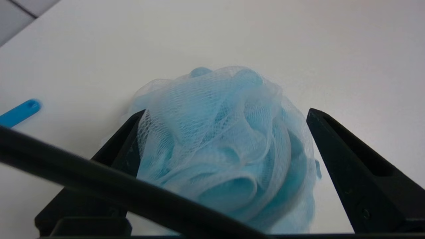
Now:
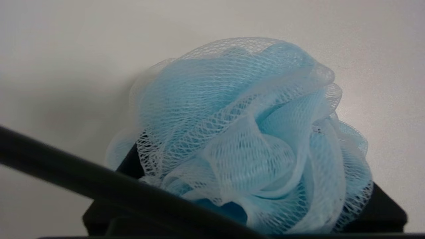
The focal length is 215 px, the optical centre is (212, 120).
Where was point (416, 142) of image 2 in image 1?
[368, 140]
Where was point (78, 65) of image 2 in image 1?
[124, 81]
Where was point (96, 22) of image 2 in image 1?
[138, 53]
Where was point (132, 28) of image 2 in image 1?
[162, 57]
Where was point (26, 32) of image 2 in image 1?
[92, 59]
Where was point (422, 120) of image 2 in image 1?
[371, 124]
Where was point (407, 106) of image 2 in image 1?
[359, 113]
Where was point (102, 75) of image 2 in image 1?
[139, 88]
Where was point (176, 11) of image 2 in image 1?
[192, 47]
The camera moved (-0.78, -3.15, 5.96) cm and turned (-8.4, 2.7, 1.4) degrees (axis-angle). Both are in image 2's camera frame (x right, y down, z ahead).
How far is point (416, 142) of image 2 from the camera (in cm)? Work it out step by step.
Match in image 1: (368, 140)
Lens distortion: small
With the camera's turn undone = (368, 140) rotated by (8.4, -2.7, -1.4) degrees = (353, 105)
Parallax in x = 353 − 416 = -63 px
Pixels from centre = 353 − 212 = 141 px
Depth = (focal length × move right − pixels from centre × move ahead) / parallax = (215 × (-0.78) − 141 × 5.96) / (-63) = (-167.7 − 840.36) / (-63) = -1008.06 / (-63) = 16.0 cm
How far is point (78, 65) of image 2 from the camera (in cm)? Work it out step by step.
Match in image 1: (124, 81)
Lens distortion: small
With the camera's turn undone = (124, 81) rotated by (8.4, -2.7, -1.4) degrees = (107, 49)
Parallax in x = 107 − 78 = 29 px
Pixels from centre = 107 − 212 = -105 px
Depth = (focal length × move right − pixels from centre × move ahead) / parallax = (215 × (-0.78) − (-105) × 5.96) / 29 = (-167.7 − (-625.8)) / 29 = 458.1 / 29 = 15.8 cm
